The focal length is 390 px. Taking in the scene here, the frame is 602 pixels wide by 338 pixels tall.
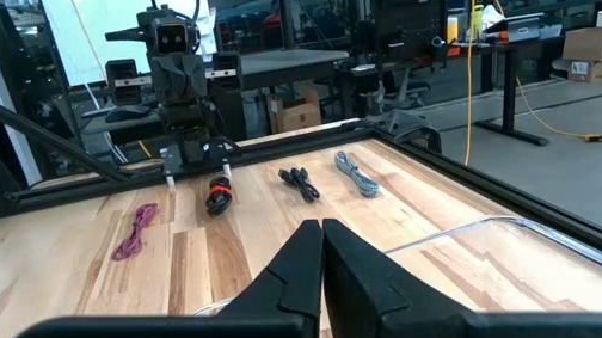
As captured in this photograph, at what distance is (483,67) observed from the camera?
3882mm

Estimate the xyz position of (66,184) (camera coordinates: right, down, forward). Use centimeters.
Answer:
(-44.9, 3.0, 71.7)

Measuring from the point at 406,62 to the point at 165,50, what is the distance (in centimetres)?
202.5

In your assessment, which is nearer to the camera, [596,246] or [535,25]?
[596,246]

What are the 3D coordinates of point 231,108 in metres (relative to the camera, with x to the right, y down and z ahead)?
(-0.202, -0.176, 1.106)

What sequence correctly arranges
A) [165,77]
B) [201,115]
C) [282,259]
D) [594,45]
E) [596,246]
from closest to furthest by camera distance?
[282,259] < [596,246] < [165,77] < [201,115] < [594,45]

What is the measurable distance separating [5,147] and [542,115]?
14.749 ft

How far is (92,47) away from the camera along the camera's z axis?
104.82 inches

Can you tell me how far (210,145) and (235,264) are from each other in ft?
1.154

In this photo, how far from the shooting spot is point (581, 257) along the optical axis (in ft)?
1.220

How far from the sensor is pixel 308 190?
58.1cm

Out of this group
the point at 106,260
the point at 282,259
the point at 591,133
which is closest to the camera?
the point at 282,259

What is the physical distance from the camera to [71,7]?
2.591 m

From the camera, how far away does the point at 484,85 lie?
155.54 inches

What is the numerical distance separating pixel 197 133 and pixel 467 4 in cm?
271.4

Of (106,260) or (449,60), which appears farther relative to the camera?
(449,60)

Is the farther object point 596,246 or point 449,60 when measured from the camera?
point 449,60

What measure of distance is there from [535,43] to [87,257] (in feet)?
9.677

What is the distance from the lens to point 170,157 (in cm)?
75.1

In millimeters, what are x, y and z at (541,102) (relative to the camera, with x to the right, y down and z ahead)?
(2290, -639, 3738)

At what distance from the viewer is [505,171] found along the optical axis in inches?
98.85

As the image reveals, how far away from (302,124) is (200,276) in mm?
3005

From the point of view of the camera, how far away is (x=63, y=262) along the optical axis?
1.592 ft
